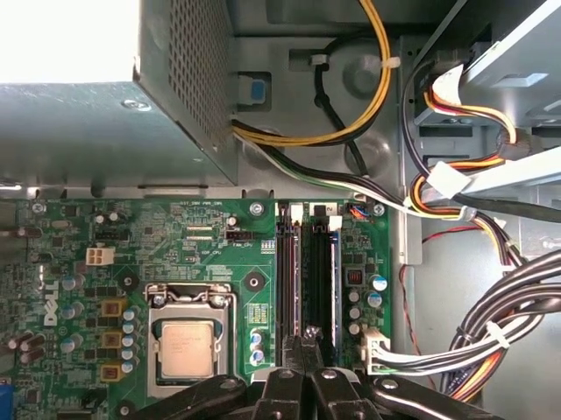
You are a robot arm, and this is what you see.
[INFO] width (the bare processor socket) (centimetres): 3.1
[INFO] distance from the bare processor socket at x=186, y=343 to the motherboard at x=184, y=262 (centimetres): 4.6
[INFO] depth to the motherboard (centimetres): 20.6
[INFO] distance from camera to the bare processor socket (centimetres): 19.8
